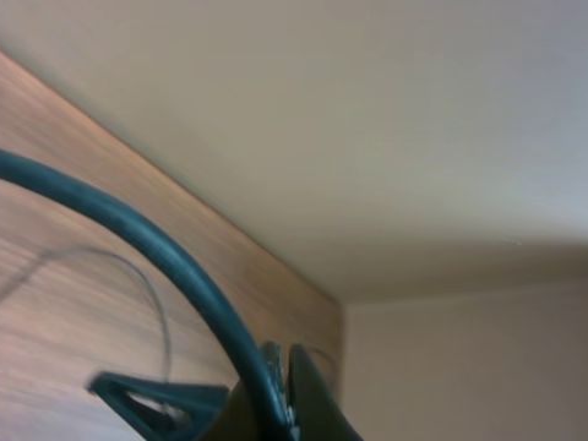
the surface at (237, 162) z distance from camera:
26.9 inches
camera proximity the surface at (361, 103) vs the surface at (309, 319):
The surface at (361, 103)
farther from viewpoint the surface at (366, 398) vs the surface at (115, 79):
The surface at (366, 398)
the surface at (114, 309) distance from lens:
22.7 inches
